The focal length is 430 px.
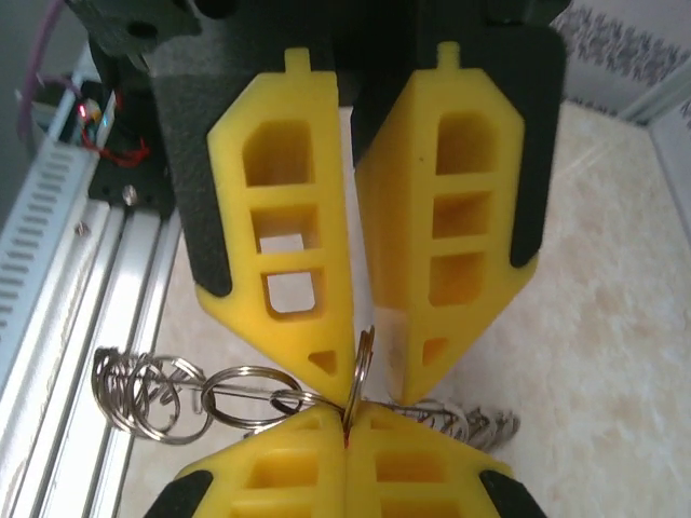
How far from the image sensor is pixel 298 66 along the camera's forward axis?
0.202 ft

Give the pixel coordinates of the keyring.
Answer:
(361, 362)

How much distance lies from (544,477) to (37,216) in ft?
1.67

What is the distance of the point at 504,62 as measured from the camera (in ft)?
0.22

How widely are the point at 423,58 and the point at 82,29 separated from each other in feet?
1.67

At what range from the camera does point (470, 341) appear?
80 millimetres

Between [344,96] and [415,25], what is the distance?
0.04 metres

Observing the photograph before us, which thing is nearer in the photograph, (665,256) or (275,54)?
(275,54)

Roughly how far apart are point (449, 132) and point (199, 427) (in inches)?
12.35

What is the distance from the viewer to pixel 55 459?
11.19 inches

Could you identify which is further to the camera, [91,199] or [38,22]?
[38,22]

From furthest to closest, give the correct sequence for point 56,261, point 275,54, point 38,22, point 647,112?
point 647,112 > point 38,22 > point 56,261 > point 275,54

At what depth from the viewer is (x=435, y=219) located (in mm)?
80

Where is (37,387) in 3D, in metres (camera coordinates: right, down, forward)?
(-0.219, 0.088, 0.298)

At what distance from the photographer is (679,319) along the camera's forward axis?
21.98 inches

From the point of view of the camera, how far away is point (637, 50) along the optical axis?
679 mm

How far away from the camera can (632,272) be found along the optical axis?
1.853 ft

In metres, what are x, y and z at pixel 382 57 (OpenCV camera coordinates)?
(0.007, -0.038, 0.079)
